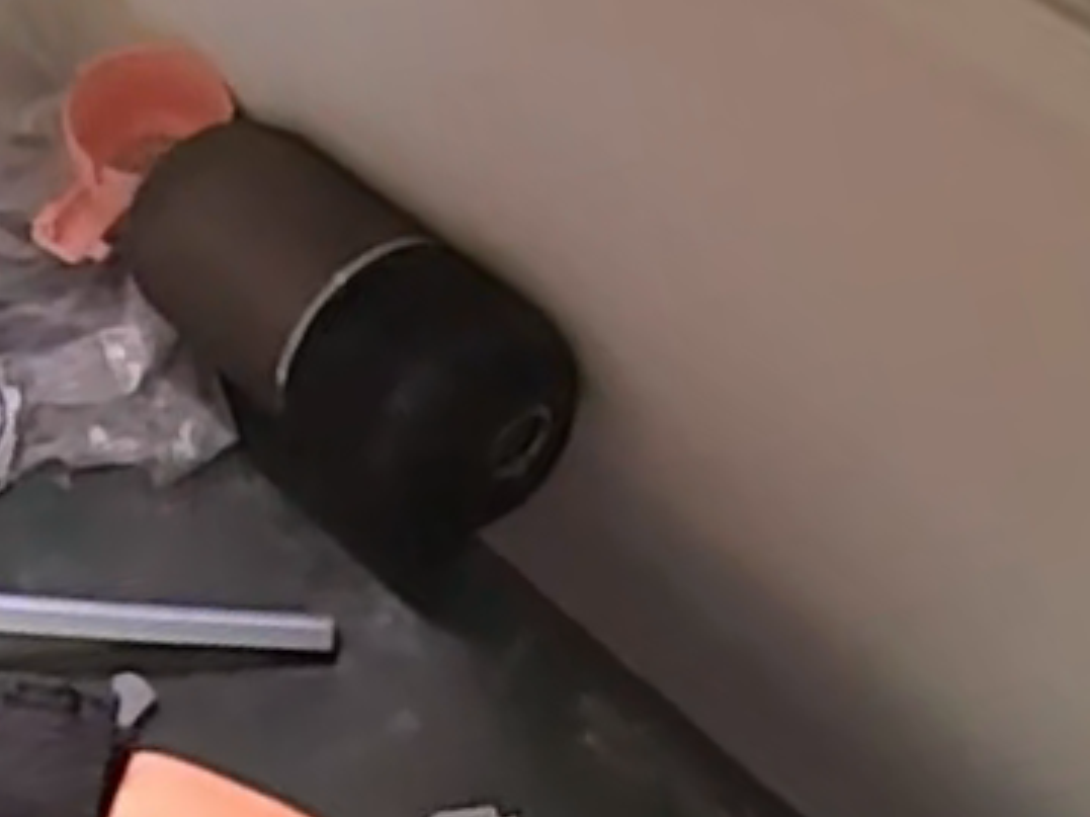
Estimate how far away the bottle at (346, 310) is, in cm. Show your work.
Endpoints: (152, 166), (534, 495)
Real size ≈ 16.6 cm
Size in the image = √((534 - 152)² + (495 - 166)²) = 504 px
Focal length ≈ 1920 px
Distance = focal length · real size / size in the image = 1920 · 16.6 / 504 = 63.2 cm
